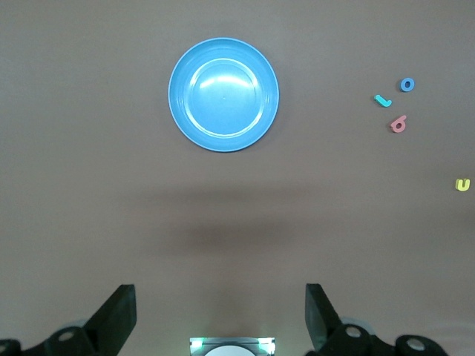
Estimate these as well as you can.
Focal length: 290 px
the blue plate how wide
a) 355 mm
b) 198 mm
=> b
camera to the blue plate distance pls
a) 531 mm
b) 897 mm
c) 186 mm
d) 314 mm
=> a
